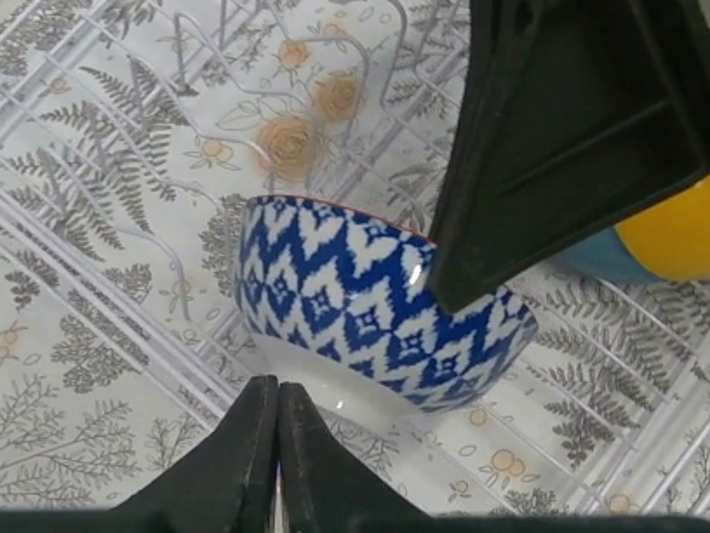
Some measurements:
Given the spot at pixel (677, 256) and the spot at pixel (129, 87), return the one farther from the camera.
Answer: The spot at pixel (129, 87)
Depth of the spot at pixel (169, 138) from the viewer?
Answer: Approx. 15.0 inches
Estimate the distance from the camera to the spot at pixel (709, 391).
Answer: Approx. 14.2 inches
Let me check the distance from the spot at pixel (709, 391) to the spot at pixel (129, 87).
Answer: Approx. 13.8 inches
Say how far the spot at pixel (677, 256) is from the spot at pixel (470, 488).
Answer: Approx. 5.7 inches
Report the depth value at the spot at pixel (470, 488).
Answer: Approx. 13.4 inches
At what distance from the camera does the spot at pixel (599, 404) appear?
Answer: Approx. 14.0 inches
How far back from the lens is the spot at pixel (536, 436)?
Answer: Approx. 13.7 inches
